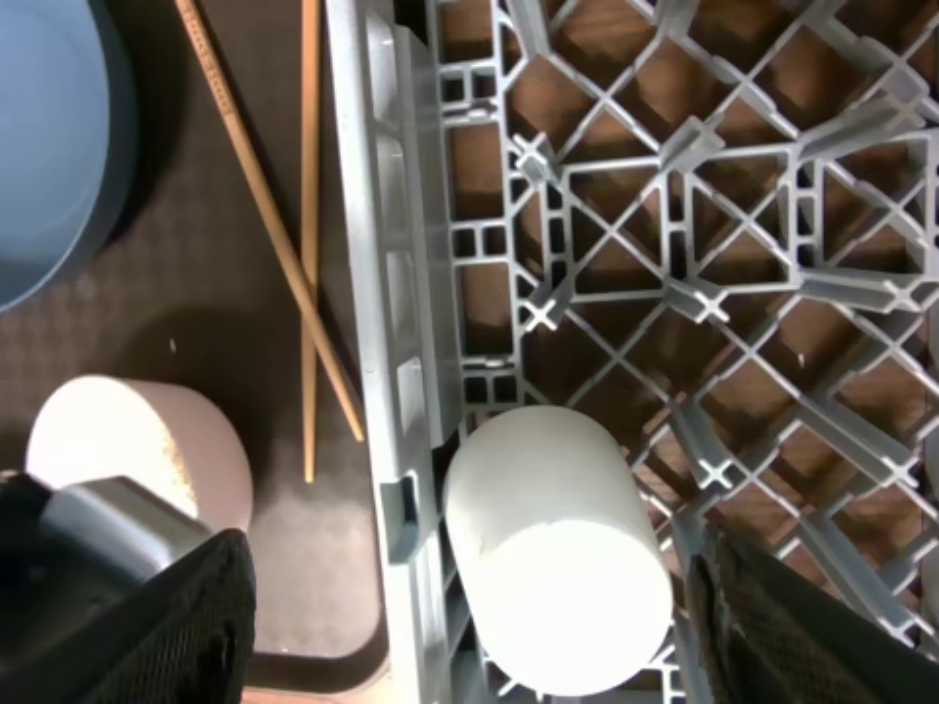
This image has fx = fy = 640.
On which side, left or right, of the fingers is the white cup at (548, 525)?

It's right for the white cup at (548, 525).

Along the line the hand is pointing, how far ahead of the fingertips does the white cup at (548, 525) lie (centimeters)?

Still 7.0 cm.

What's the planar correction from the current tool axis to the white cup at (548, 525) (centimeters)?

Move the gripper 2.4 cm to the right and 4.8 cm down.

